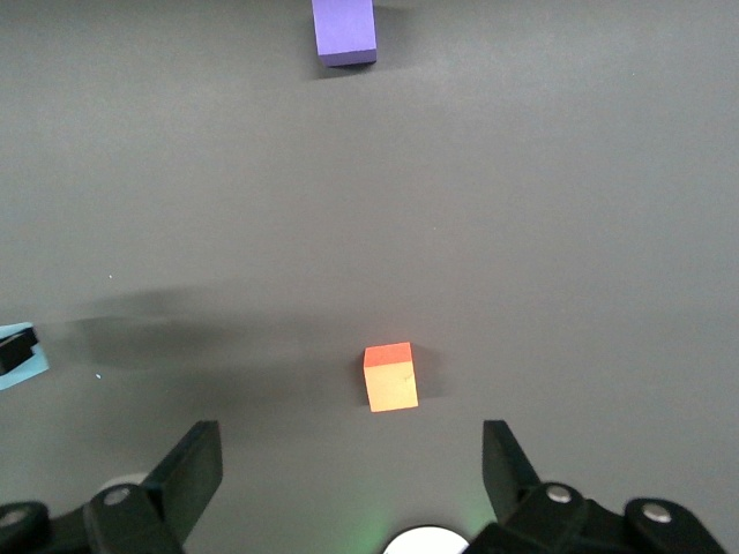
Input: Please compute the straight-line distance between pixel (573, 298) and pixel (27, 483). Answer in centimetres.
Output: 84.2 centimetres
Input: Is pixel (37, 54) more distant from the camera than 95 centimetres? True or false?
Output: false
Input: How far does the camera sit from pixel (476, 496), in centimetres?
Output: 65.8 centimetres
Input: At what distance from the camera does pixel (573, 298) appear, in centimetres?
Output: 57.8 centimetres
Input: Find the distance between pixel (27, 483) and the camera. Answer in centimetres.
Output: 67.4 centimetres
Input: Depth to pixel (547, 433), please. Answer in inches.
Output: 24.7 inches
